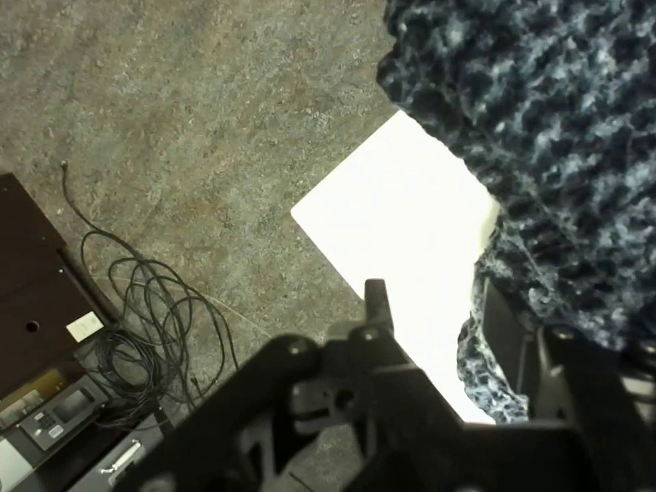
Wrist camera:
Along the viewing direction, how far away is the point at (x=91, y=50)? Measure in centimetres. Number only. 141.5
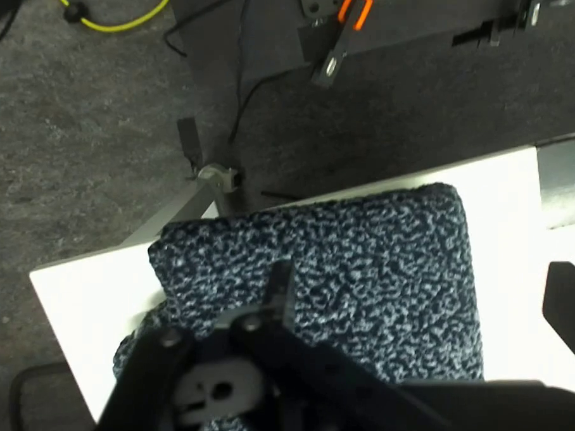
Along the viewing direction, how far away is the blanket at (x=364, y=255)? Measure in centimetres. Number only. 42.8
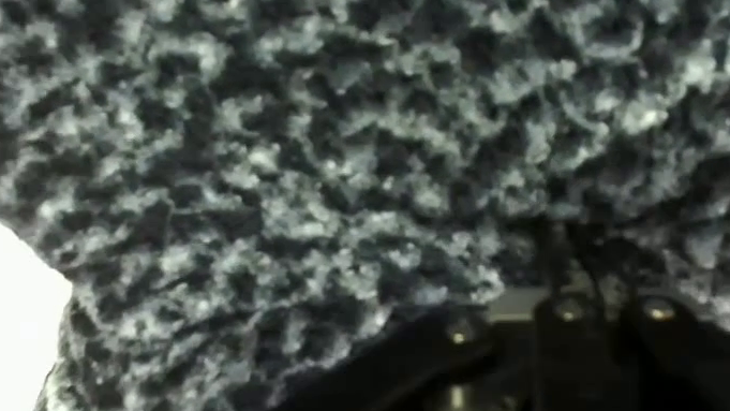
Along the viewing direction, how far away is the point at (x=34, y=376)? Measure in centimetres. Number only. 35.1
